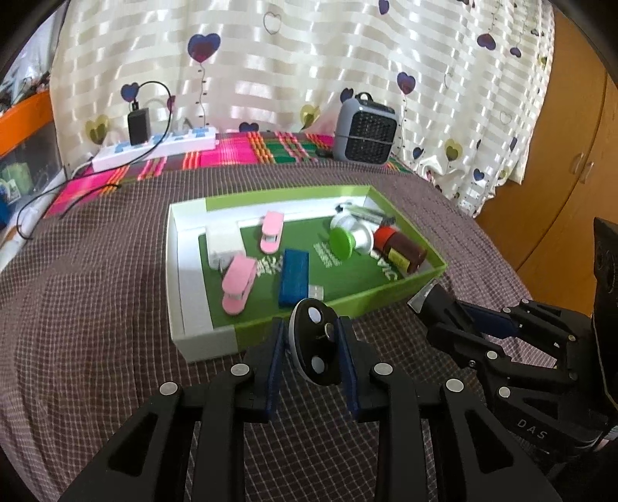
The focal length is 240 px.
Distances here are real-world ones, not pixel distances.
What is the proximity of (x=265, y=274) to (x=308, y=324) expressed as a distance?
0.10 m

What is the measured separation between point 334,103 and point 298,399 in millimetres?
562

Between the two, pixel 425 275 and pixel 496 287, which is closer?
pixel 425 275

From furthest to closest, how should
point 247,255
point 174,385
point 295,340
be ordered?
point 247,255, point 295,340, point 174,385

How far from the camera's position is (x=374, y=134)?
36.9 cm

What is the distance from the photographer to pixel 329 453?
0.12m

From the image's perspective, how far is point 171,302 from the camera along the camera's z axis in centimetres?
13.3

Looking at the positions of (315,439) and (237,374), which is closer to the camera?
(237,374)

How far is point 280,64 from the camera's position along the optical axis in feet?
1.18

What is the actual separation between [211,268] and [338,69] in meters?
0.49

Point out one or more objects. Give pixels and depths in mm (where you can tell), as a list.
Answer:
- grey grille-fronted heater (364, 129): 359 mm
- white square charger (223, 245): 191 mm
- checked maroon cloth (78, 347)
- green-capped spool (342, 243): 220 mm
- dark red glossy cylinder (402, 253): 220 mm
- open green cardboard box (402, 293): 199 mm

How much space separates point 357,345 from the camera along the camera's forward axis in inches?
3.73

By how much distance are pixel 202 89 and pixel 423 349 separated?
21.77 inches

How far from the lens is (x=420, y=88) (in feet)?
1.51

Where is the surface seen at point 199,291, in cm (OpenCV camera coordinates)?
(-8.7, 2.4, 17.7)

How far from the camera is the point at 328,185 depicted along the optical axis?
1.134 ft

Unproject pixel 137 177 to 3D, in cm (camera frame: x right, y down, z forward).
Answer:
(-26.3, -13.1, 28.0)

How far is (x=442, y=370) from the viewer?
0.549 feet
